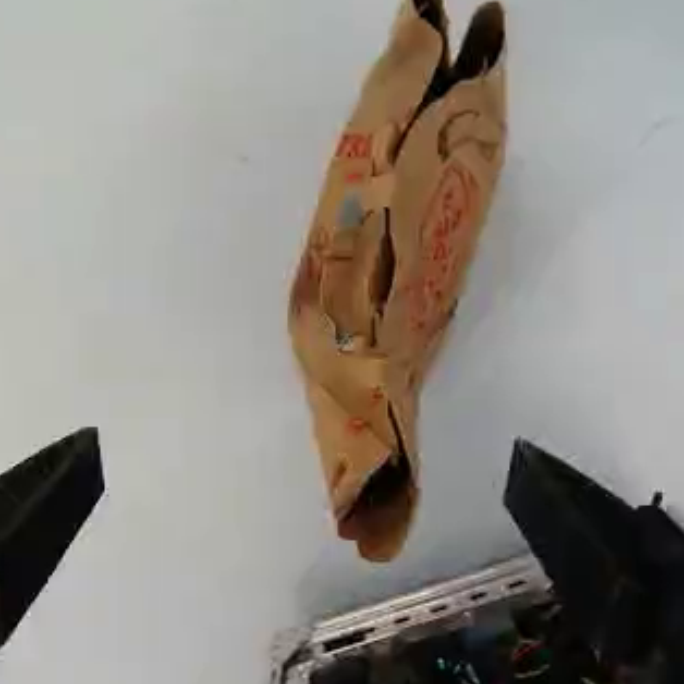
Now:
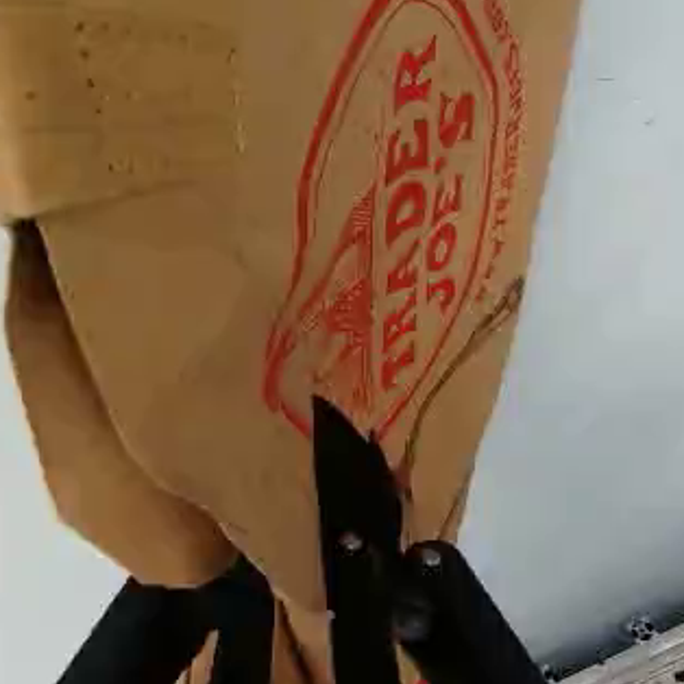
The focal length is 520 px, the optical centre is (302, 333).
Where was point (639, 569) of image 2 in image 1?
[505, 525]
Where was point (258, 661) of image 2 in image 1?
on the gripper
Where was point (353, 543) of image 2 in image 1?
moved
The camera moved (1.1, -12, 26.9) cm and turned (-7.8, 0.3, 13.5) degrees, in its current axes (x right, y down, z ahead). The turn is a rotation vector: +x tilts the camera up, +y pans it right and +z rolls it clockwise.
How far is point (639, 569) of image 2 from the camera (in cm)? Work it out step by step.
In image 1: (505, 525)
Lens distortion: small
Without the rotation = (505, 525) rotated by (7.8, -0.3, -13.5) degrees = (525, 399)
Parallax in y = 399 − 569 = -170 px
Pixels from centre = 399 − 333 = 66 px
Depth = (focal length × move down − pixels from centre × move ahead) / parallax = (520 × (-12) − 66 × 26.9) / (-170) = (-6240 − 1775.4) / (-170) = -8015.4 / (-170) = 47.1 cm
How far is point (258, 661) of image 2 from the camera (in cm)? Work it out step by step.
In image 1: it moves with the camera, so can't triangulate
Estimated depth ≈ 9.9 cm
